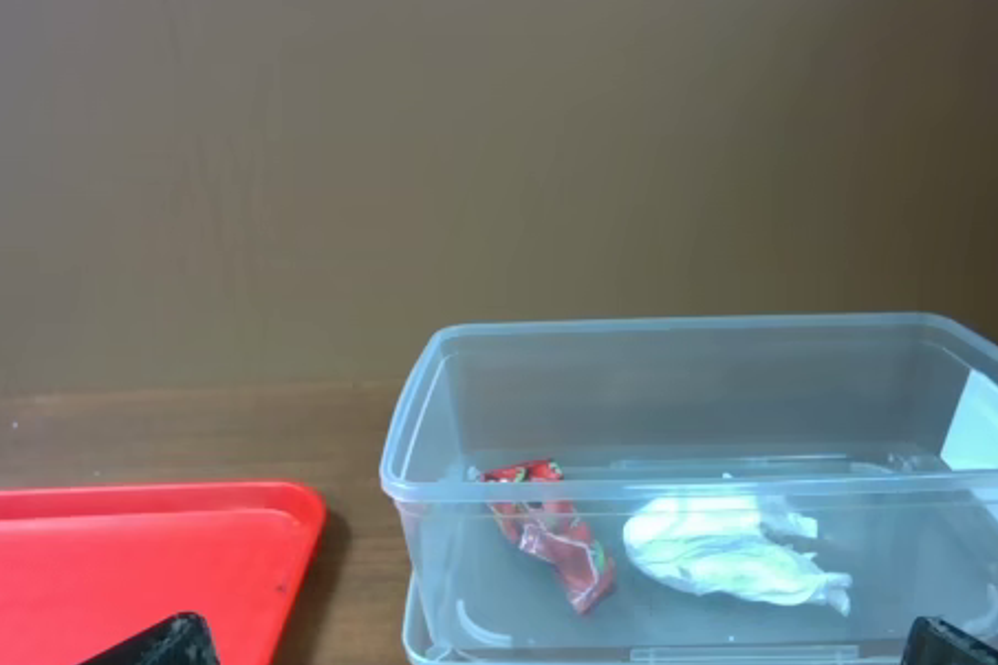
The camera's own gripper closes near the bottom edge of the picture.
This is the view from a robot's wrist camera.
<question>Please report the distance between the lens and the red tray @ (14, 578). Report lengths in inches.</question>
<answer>approx. 15.6 inches</answer>
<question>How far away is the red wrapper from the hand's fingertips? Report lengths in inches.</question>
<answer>approx. 7.9 inches</answer>
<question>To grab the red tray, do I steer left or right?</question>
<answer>left</answer>
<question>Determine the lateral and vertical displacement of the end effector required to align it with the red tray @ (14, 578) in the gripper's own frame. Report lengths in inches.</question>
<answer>left 12.1 inches, down 7.5 inches</answer>
